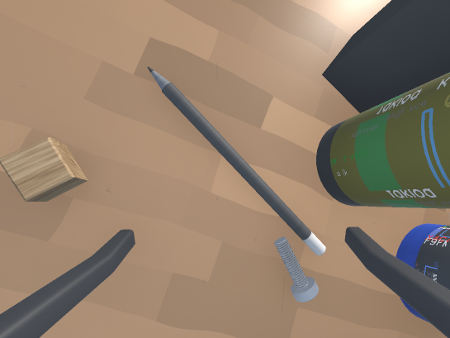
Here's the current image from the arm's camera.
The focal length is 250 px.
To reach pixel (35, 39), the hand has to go left.
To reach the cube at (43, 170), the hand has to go left.
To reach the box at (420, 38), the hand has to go right.
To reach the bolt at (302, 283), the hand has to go right.
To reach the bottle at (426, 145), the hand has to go right.
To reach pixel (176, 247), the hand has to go left.
